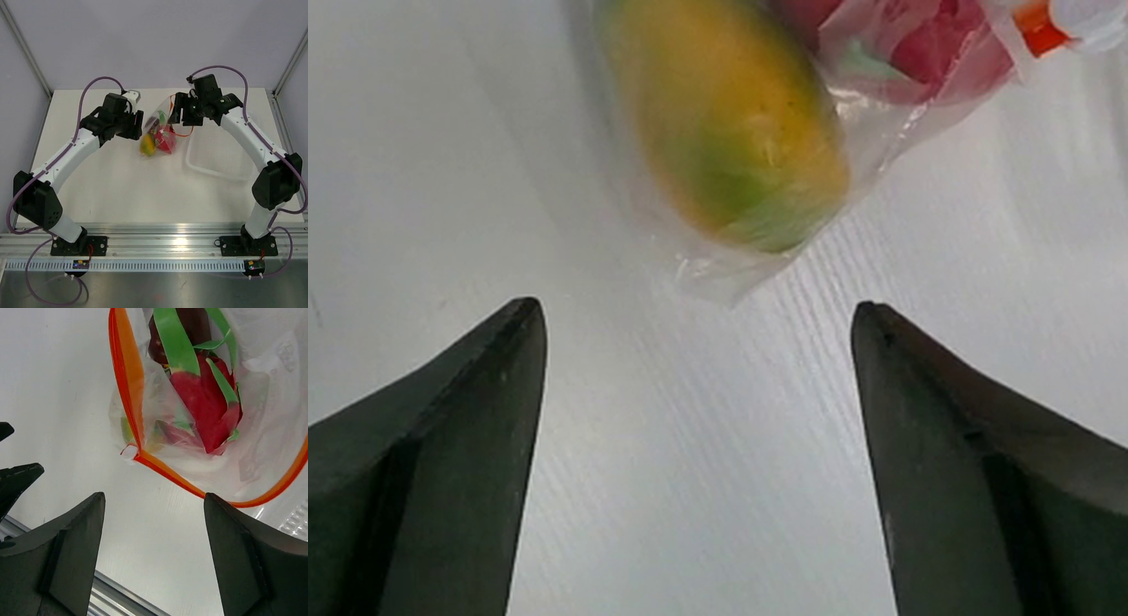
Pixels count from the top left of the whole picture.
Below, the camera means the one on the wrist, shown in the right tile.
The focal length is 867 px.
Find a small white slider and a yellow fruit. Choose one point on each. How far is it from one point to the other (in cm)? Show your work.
Small white slider: at (1089, 7), depth ~ 17.7 cm
Yellow fruit: at (727, 120), depth ~ 26.4 cm
Gap in the image plane ~ 7.5 cm
Depth gap = 26.4 - 17.7 = 8.7 cm
Total distance = sqrt(gap in the image plane**2 + depth gap**2) = sqrt(7.5**2 + 8.7**2) = 11.5 cm
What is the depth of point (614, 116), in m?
0.330
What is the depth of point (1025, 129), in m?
0.345
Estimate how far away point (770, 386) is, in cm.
34.1
